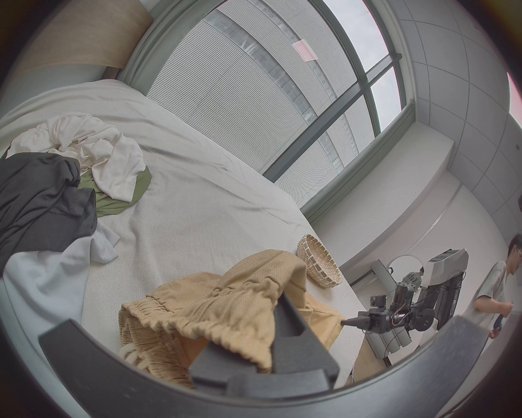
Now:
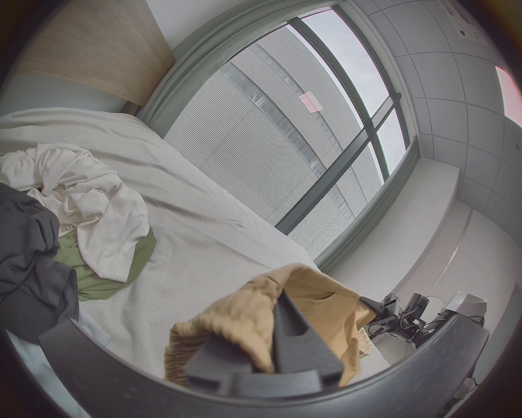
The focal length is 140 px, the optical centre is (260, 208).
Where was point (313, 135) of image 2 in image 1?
[302, 84]
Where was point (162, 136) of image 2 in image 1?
[145, 93]
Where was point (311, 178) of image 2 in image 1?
[300, 127]
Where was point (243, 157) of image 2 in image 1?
[228, 105]
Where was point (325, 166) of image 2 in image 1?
[315, 115]
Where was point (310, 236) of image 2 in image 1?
[297, 184]
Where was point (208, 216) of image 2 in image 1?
[195, 159]
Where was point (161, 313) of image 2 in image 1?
[157, 223]
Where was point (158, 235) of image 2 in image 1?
[152, 171]
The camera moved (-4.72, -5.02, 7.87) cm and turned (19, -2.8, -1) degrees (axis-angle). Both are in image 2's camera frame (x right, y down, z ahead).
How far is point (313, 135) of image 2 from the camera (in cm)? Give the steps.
Same point in image 1: (302, 84)
Lens distortion: too large to triangulate
Depth by eye ≈ 117.9 cm
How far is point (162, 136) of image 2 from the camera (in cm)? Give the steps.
Same point in image 1: (145, 93)
Lens distortion: too large to triangulate
Depth by eye ≈ 79.1 cm
